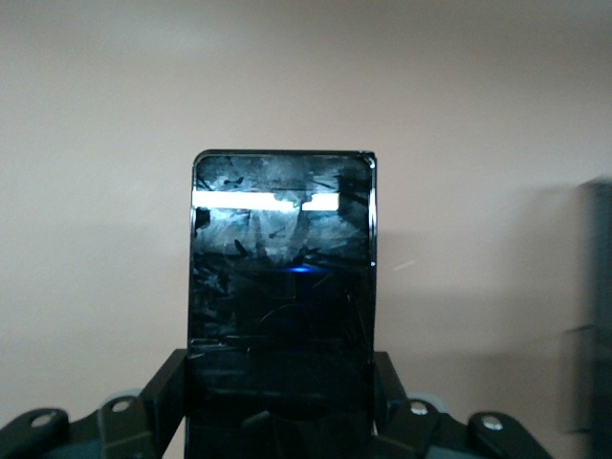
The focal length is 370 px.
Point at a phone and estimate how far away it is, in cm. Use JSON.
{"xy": [283, 260], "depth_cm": 14.9}
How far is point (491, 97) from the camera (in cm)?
33.3
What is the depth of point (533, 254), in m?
0.327
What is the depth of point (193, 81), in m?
0.318
